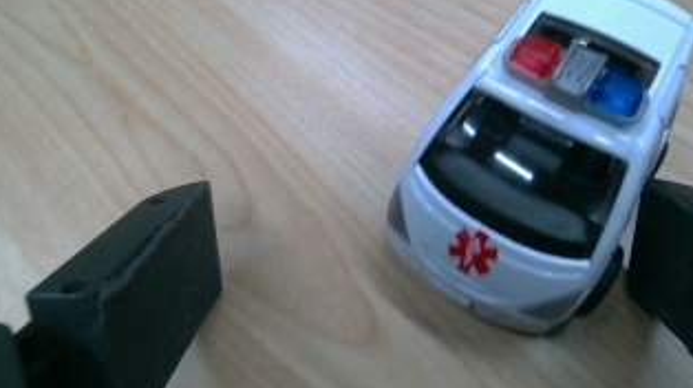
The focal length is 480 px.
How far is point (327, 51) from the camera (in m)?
0.130
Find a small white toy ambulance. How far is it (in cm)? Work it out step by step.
Location: (541, 148)
Edge pixels: (451, 97), (639, 190)
Size in the image = √((639 − 451)² + (190 − 97)²) = 210 px
Actual size ≈ 3.4 cm
Depth = focal length × actual size / size in the image = 480 × 3.4 / 210 = 7.8 cm
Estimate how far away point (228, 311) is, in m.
0.098
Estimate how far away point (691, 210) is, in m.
0.071
